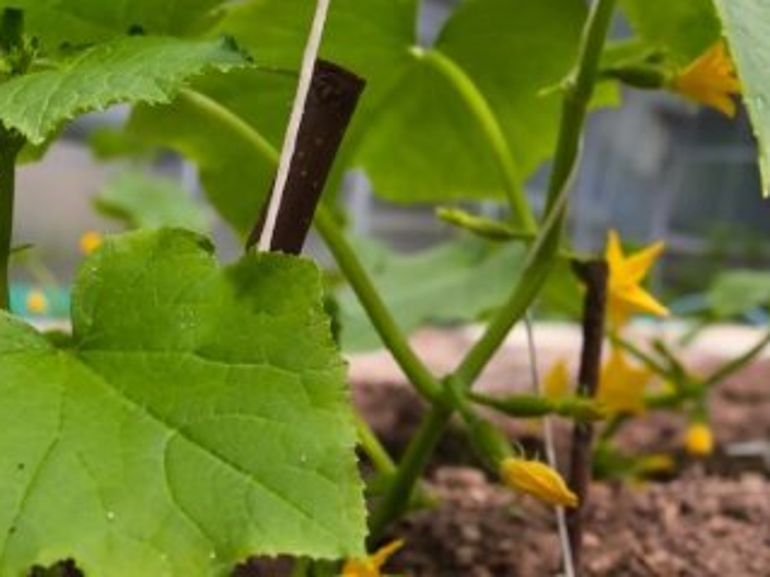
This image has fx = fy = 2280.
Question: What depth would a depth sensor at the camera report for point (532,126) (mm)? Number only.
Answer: 915

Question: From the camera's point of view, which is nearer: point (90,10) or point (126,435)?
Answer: point (126,435)

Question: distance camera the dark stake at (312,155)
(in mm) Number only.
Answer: 652

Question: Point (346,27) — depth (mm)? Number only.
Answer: 812

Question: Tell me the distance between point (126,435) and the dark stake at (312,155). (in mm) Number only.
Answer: 112

